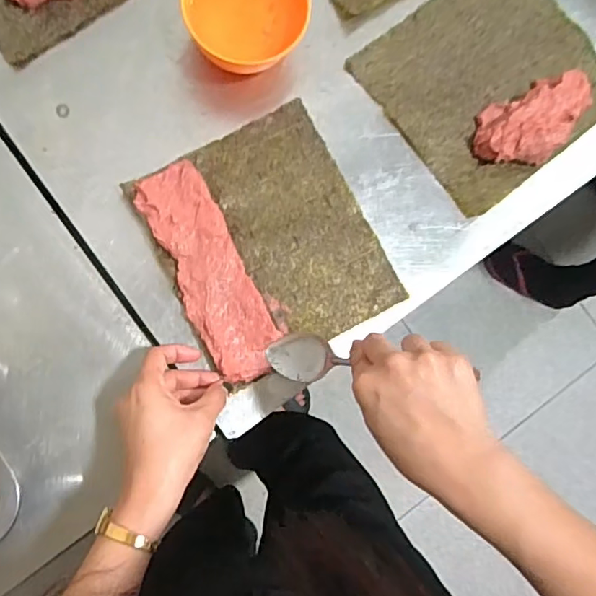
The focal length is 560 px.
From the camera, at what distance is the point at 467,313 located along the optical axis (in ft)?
4.584

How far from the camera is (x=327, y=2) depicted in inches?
21.72

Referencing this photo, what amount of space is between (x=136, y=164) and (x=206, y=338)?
166 mm

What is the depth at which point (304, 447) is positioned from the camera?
28.35 inches

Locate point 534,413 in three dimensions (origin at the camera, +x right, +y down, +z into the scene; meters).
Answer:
(0.581, 0.299, 1.431)

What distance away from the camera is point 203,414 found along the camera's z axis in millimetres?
400

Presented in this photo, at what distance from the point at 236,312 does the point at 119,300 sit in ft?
0.332

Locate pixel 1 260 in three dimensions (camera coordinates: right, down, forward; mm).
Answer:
(-252, -30, 452)

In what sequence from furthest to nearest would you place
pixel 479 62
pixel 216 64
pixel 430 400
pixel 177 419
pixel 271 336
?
1. pixel 479 62
2. pixel 216 64
3. pixel 271 336
4. pixel 177 419
5. pixel 430 400

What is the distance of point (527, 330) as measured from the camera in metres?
1.418

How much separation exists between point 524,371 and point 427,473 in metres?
1.198

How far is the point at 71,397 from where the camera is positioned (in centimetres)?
44.4

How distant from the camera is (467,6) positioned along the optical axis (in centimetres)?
57.5

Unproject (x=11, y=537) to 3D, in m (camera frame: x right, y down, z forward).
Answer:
(-0.239, 0.199, 0.418)

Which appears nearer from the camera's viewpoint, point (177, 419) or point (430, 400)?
point (430, 400)

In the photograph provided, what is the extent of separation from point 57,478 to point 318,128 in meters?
0.381

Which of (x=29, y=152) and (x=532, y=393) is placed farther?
(x=532, y=393)

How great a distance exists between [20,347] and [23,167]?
154 millimetres

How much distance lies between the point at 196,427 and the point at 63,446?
0.433 feet

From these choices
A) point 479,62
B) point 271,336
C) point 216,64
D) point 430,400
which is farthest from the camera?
point 479,62

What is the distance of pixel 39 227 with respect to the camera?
18.18 inches

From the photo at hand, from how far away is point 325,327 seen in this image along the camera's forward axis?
490 millimetres

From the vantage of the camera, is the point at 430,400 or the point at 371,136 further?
the point at 371,136
